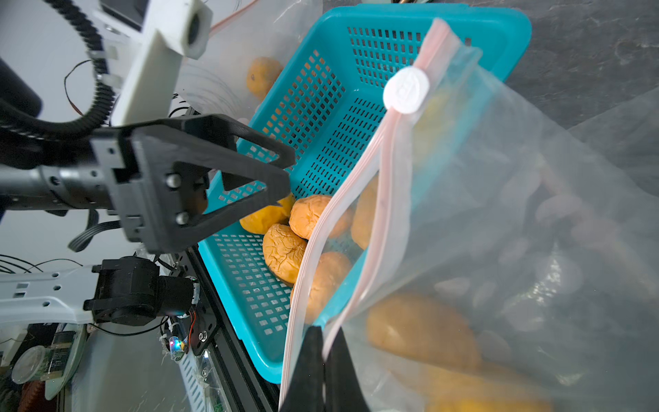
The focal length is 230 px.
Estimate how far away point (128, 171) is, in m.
0.13
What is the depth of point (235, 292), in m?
0.26
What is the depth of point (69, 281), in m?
0.31
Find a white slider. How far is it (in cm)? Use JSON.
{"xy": [406, 90], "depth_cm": 8.8}
